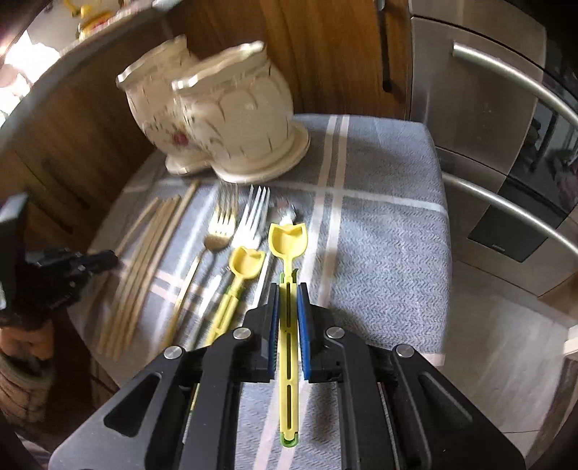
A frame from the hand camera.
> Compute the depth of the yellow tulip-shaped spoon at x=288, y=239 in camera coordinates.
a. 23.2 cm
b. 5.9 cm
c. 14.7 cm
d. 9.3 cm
c
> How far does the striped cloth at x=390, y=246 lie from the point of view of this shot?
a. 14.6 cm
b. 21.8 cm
a
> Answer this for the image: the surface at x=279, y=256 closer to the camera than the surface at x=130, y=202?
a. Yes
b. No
a
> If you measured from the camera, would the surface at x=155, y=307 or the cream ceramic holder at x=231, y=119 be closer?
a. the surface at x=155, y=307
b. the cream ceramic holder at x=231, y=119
b
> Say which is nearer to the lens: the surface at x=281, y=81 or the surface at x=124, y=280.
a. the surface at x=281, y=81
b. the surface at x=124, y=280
a
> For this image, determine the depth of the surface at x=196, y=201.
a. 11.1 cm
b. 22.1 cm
b
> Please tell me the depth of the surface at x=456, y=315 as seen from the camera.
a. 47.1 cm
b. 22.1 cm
a
